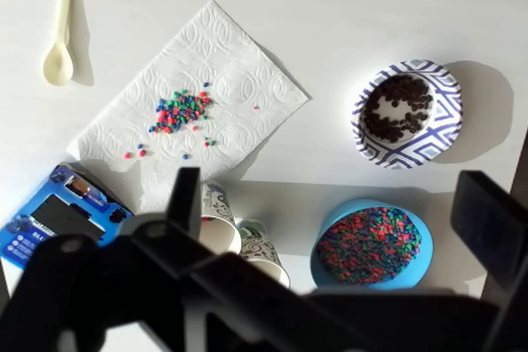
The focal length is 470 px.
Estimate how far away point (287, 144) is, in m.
0.66
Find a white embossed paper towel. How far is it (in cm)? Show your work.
Location: (211, 54)
Endpoints: (141, 168), (260, 49)
Size in the image = √((260 - 141)² + (168 - 49)²) = 168 px
Actual size ≈ 23.1 cm
Depth = focal length × actual size / size in the image = 470 × 23.1 / 168 = 64.6 cm
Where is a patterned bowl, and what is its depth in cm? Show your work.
Location: (405, 154)
Endpoints: (352, 114), (462, 114)
Size in the image = 462 - 352 = 110 px
Actual size ≈ 15.0 cm
Depth = focal length × actual size / size in the image = 470 × 15.0 / 110 = 64.1 cm
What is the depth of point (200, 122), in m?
0.63
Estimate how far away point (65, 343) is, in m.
0.08
